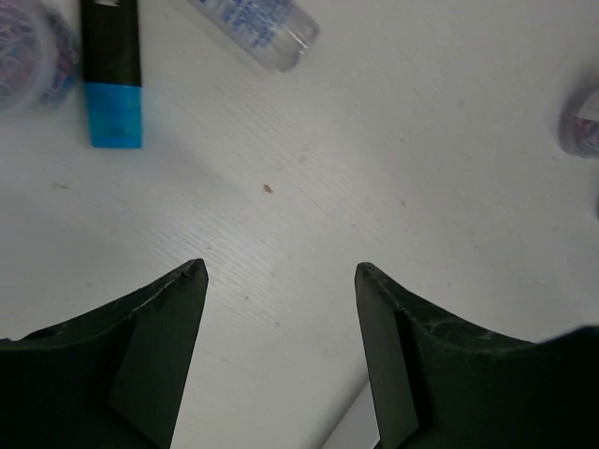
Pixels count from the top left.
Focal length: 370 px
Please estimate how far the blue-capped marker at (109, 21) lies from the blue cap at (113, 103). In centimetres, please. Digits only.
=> 3.7
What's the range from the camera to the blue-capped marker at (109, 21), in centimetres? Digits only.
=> 17.3
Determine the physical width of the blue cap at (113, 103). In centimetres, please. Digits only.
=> 2.5
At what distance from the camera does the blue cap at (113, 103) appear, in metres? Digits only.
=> 0.183
